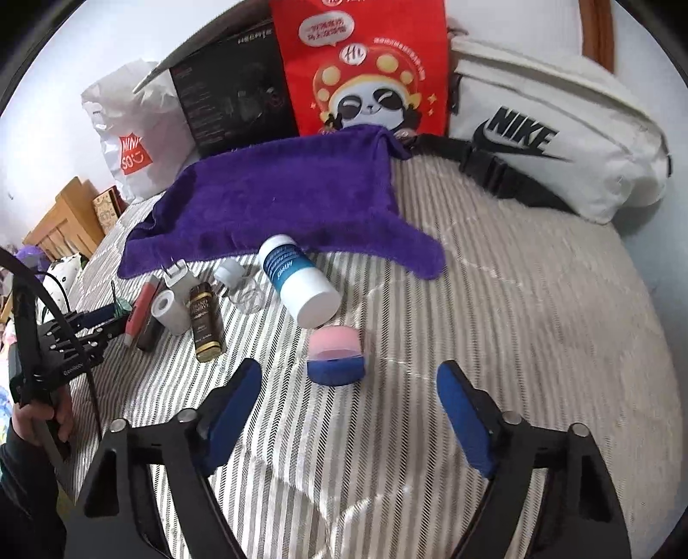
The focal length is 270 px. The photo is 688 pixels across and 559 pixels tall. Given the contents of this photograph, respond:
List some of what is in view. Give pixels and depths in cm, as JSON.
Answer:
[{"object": "pink-and-blue eraser", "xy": [336, 353], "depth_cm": 15.8}, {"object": "red panda bag", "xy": [361, 69], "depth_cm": 26.3}, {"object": "white Nike bag", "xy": [551, 142], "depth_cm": 20.5}, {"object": "blue-white bottle", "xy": [297, 280], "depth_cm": 17.6}]

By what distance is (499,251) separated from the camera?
214 millimetres

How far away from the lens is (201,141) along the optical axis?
0.38 m

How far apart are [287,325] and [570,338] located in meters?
0.23

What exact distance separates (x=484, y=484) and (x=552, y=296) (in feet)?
0.52

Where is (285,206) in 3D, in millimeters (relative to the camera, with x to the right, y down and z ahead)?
(-73, -97, 282)

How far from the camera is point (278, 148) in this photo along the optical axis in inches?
13.56

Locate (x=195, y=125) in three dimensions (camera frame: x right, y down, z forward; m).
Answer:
(-0.280, -0.302, 0.348)

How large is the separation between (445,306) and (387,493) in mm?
134

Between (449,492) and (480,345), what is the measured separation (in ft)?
0.33

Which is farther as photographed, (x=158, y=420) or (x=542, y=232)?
(x=542, y=232)

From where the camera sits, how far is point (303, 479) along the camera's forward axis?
0.13 metres

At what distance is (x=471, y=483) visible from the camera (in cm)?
11.2

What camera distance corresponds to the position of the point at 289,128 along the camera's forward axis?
36.3 centimetres

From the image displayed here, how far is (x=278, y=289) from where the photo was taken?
186mm

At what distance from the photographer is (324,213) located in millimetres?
263

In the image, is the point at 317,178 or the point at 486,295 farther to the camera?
the point at 317,178

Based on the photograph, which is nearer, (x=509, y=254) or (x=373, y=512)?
(x=373, y=512)
